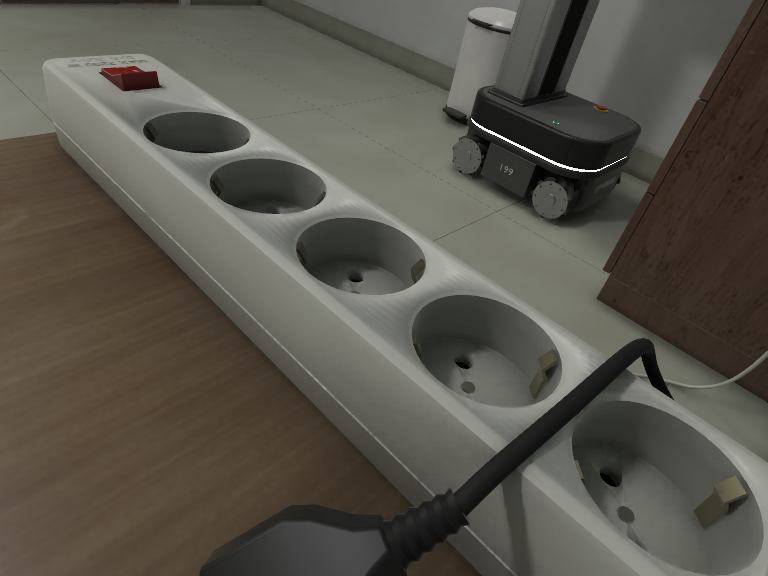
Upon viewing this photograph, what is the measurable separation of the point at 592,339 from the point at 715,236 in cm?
29.9

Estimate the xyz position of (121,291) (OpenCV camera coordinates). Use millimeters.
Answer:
(-91, 1, 173)

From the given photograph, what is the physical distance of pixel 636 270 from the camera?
1075 mm

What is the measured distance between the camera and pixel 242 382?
0.497ft

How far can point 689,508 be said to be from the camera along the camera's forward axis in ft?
0.387

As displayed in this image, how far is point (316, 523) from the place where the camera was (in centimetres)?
9.3

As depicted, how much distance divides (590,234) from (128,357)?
1.429 m

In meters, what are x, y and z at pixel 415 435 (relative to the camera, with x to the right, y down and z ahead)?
(0.007, 0.034, 0.116)

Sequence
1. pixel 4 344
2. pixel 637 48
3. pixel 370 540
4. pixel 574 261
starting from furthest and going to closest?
1. pixel 637 48
2. pixel 574 261
3. pixel 4 344
4. pixel 370 540

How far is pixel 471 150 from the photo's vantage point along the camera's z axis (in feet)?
4.975

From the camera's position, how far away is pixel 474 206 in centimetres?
141.8

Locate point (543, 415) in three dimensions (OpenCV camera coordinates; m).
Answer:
(0.034, 0.027, 0.105)

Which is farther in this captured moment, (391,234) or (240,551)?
(391,234)

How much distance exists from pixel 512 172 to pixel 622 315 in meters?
0.525

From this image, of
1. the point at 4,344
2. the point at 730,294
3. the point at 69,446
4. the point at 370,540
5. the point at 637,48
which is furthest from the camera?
the point at 637,48

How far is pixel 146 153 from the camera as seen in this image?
0.171 m

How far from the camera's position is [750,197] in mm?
887

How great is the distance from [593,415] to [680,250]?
1040 mm

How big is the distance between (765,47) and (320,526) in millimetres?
1040

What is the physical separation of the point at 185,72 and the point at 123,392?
201.0cm

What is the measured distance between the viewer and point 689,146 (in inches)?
36.40

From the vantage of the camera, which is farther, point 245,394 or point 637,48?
point 637,48

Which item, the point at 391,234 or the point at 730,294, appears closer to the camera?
the point at 391,234
